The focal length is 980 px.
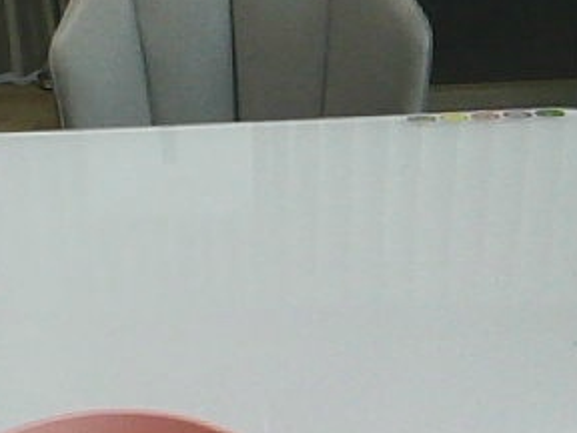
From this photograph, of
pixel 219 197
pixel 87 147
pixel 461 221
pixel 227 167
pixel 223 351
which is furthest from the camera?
pixel 87 147

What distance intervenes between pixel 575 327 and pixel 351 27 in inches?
27.47

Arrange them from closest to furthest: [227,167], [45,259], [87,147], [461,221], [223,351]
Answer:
[223,351] → [45,259] → [461,221] → [227,167] → [87,147]

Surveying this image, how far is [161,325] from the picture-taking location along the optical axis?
536 millimetres

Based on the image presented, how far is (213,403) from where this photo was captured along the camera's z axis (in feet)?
1.512

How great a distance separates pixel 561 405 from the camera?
18.05 inches

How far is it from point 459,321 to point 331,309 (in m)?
0.069

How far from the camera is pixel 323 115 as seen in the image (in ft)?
3.968

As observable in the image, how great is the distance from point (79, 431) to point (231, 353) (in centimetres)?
16.9

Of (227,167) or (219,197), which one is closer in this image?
(219,197)

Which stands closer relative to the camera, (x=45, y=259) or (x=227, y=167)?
(x=45, y=259)

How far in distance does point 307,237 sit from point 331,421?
218 millimetres

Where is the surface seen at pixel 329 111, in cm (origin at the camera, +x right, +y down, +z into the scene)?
(4.8, -12.7, 120.3)

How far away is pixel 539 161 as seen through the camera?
78.8 cm

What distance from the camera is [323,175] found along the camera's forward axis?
77.0 cm

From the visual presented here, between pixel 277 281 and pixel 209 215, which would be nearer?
pixel 277 281

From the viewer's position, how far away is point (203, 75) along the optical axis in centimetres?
121.4

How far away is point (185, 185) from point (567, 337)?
336mm

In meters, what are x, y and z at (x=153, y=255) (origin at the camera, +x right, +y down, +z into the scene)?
(-0.087, 0.025, 0.627)

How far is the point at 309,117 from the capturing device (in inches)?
47.93

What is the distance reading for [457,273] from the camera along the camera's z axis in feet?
1.950

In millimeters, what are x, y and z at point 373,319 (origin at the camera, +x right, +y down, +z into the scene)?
(46, 56, 537)

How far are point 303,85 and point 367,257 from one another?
623mm
